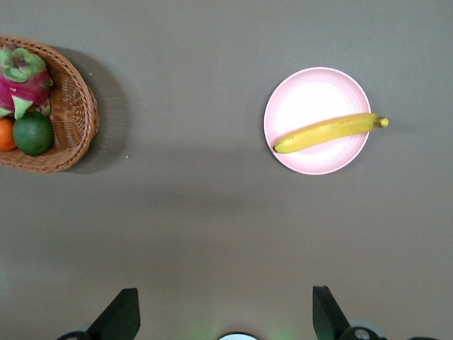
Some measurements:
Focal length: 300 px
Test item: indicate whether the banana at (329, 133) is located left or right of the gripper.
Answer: Right!
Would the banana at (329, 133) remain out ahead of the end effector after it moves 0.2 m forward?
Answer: Yep.
